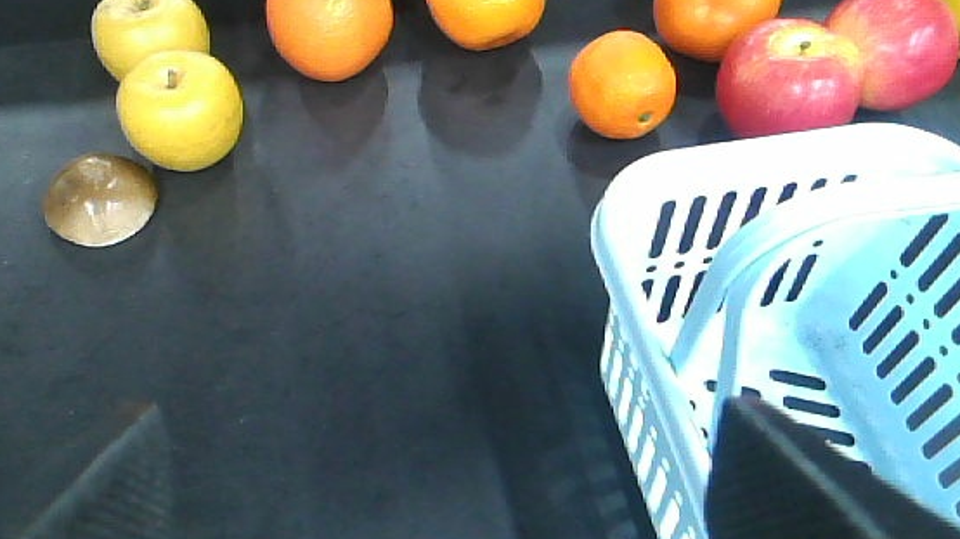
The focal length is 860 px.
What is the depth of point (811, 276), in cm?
51.5
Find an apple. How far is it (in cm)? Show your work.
Location: (901, 28)
Edges: (864, 56), (954, 16)
Apparent span = sqrt((954 - 864)**2 + (56 - 16)**2) = 98 px
Real span ~ 6.9 cm
Distance from the camera = focal length * real span / apparent span = 860 * 6.9 / 98 = 60.6 cm
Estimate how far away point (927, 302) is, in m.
0.45
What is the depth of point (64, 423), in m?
0.49
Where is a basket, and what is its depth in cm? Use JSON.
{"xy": [823, 272], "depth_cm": 51.1}
